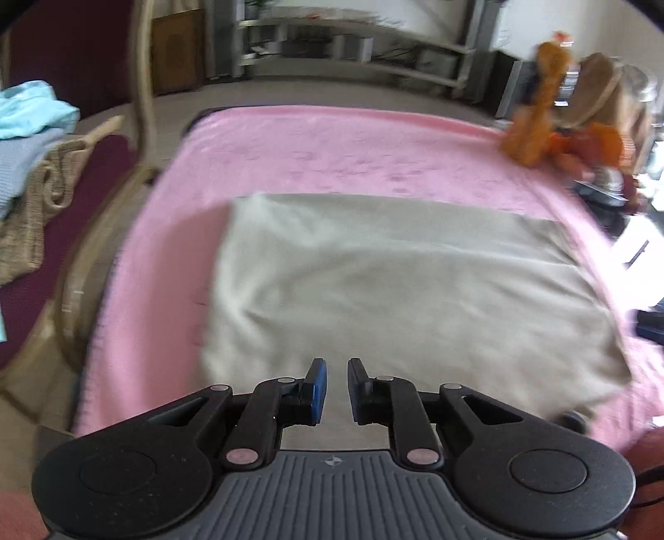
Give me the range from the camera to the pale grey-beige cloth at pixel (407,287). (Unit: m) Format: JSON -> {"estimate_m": 0.241}
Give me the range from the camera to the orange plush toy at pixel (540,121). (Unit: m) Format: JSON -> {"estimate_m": 0.393}
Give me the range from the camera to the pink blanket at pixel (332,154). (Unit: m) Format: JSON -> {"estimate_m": 0.375}
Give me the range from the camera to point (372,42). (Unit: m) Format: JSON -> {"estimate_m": 1.700}
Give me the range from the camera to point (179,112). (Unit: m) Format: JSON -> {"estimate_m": 1.430}
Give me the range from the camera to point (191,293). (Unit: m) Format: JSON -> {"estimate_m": 0.227}
